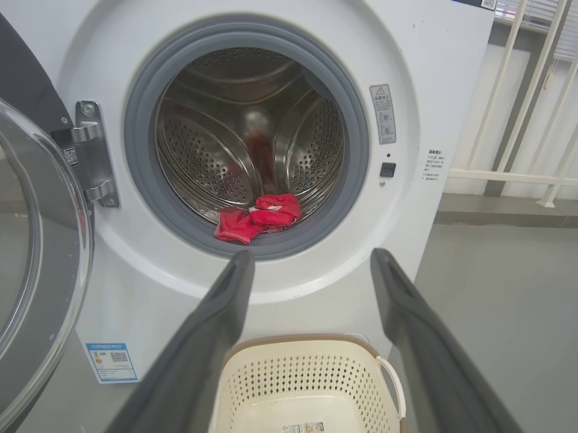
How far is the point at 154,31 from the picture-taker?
13.72 inches

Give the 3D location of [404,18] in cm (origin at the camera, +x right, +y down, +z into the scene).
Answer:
(13.7, -23.7, 34.4)

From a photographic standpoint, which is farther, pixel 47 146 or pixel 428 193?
pixel 428 193

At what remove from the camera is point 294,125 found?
2.424 feet

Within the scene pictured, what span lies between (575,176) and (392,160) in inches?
69.91

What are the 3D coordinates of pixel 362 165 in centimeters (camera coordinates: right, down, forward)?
(11.0, -7.5, 43.5)

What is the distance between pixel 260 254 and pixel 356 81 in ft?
0.97

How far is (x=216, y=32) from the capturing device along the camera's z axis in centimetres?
35.4

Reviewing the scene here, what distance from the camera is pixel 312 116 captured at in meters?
0.73

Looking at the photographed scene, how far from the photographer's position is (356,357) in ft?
1.78

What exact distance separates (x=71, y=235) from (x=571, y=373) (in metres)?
1.04

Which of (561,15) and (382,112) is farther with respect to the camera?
(561,15)

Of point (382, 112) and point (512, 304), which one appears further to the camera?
point (512, 304)

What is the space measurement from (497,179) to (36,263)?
1791mm

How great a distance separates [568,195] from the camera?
155.3 cm

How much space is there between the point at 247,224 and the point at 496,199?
1.63 m

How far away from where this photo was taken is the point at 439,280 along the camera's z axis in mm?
974

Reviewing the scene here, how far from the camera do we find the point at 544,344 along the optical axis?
0.72 metres

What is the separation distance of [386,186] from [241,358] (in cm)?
39.4

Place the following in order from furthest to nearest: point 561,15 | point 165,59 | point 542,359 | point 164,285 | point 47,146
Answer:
point 561,15 → point 542,359 → point 164,285 → point 165,59 → point 47,146

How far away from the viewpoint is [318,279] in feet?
1.68

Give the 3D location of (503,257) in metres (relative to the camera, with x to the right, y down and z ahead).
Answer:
(0.898, 0.169, 1.141)

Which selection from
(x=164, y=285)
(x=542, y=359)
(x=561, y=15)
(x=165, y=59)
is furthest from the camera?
(x=561, y=15)
